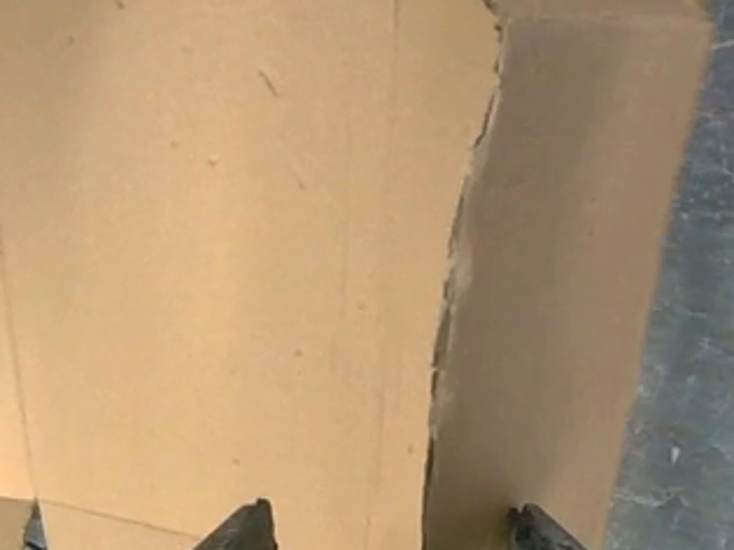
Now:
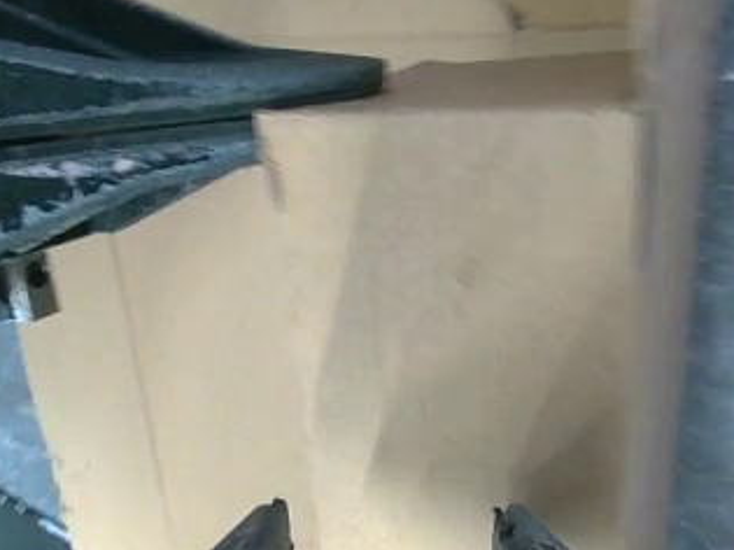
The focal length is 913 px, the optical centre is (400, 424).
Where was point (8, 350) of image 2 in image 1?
out of view
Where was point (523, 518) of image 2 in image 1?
on the gripper
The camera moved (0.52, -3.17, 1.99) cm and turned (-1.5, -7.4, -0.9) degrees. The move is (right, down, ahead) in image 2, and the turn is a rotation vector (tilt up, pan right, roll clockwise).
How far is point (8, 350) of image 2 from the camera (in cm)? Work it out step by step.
Same point in image 1: out of view, so can't triangulate
Depth by eye ≈ 45.8 cm
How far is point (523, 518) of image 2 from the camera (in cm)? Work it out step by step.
Same point in image 1: it moves with the camera, so can't triangulate
Depth by eye ≈ 13.5 cm
